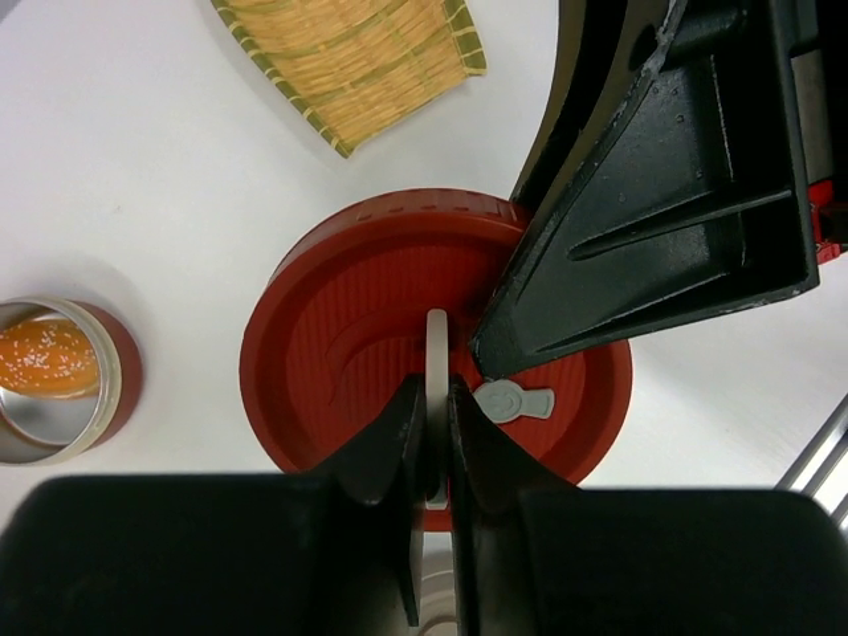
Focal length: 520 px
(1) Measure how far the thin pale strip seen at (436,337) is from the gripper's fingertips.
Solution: 21 mm.
